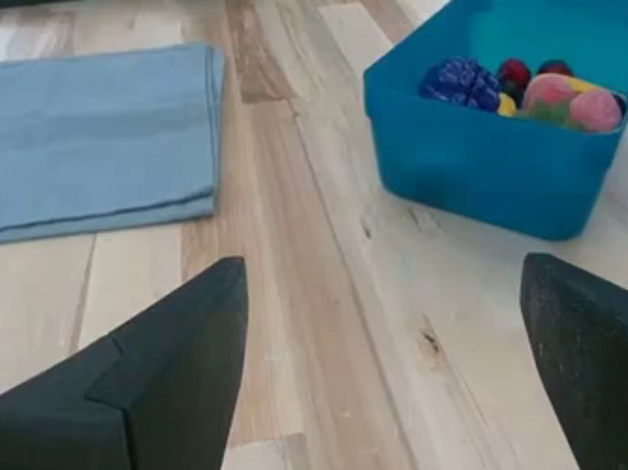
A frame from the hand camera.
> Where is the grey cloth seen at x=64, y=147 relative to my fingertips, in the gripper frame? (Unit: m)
0.179 to the left, 0.067 down, 0.273 forward
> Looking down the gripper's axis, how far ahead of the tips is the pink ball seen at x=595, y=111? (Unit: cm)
22.4
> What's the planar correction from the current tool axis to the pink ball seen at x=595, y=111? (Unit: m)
0.134 to the right, 0.030 down
